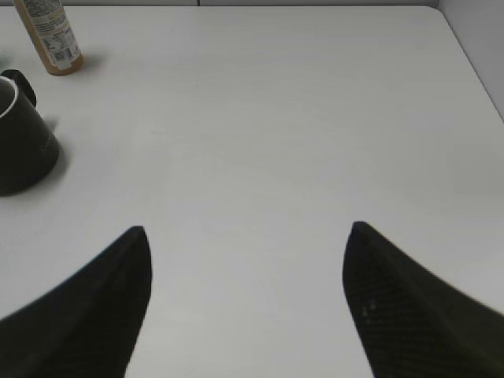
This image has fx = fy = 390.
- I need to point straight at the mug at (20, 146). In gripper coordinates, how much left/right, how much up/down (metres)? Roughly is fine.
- 0.21 metres to the left, 0.05 metres down
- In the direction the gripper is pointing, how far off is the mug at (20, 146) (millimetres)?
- approx. 249 millimetres
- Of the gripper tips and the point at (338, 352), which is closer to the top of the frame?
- the gripper tips
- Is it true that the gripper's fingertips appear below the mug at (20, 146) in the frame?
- yes
